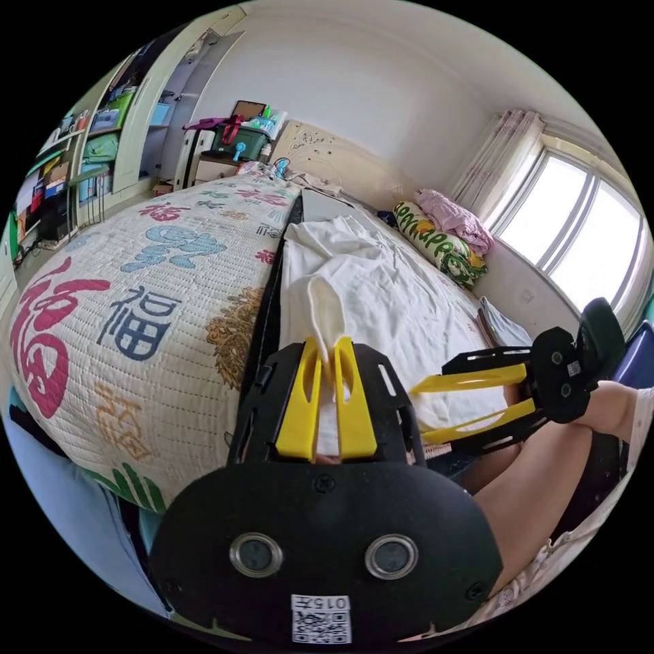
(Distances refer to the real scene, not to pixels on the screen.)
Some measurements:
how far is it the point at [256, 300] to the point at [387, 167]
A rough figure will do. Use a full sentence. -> The distance separating the point at [256, 300] and the point at [387, 167] is roughly 9 ft.
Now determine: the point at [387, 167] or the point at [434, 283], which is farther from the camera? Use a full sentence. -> Comparing the point at [434, 283] and the point at [387, 167], the more distant object is the point at [387, 167].
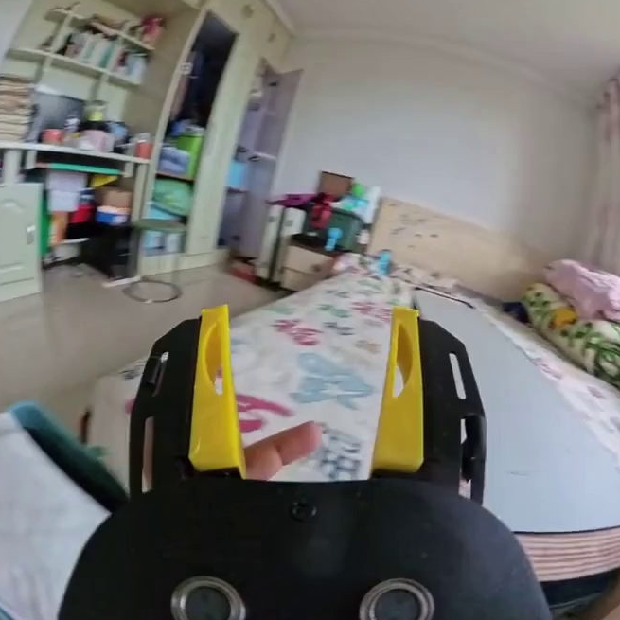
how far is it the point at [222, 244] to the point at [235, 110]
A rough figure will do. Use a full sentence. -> The distance separating the point at [222, 244] and the point at [235, 110] is roughly 5 ft.
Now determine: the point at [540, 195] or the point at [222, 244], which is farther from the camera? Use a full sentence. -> Comparing the point at [222, 244] and the point at [540, 195], the more distant object is the point at [222, 244].
